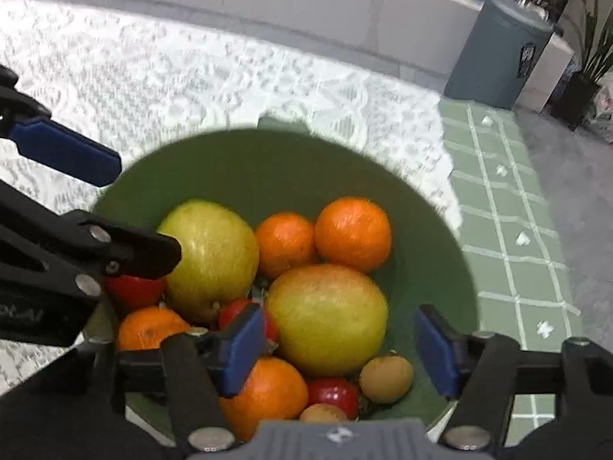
> which is tinier in reality, the mango or the small brown kiwi?
the small brown kiwi
> To place the green checked cloth at <511, 236> at the small brown kiwi, which direction across the image would it travel, left or right?
left
> With respect to the yellow-green pear, is the small brown kiwi on the right or the left as seen in the photo?
right
> The green checked cloth at <511, 236> is fixed. To meet it, should the mango go farther from the camera or closer to the camera? Reply with one of those two words.
farther
> If the robot picked up the green checked cloth at <511, 236> and carried it to the yellow-green pear, would that object end up farther from the camera or closer to it than where it started?
closer
> On the screen, to get to the mango, which vertical direction does the green bowl at <289, 161> need to take?
down
> Relative to where the green checked cloth at <511, 236> is in the frame, is the small brown kiwi up or down?
down
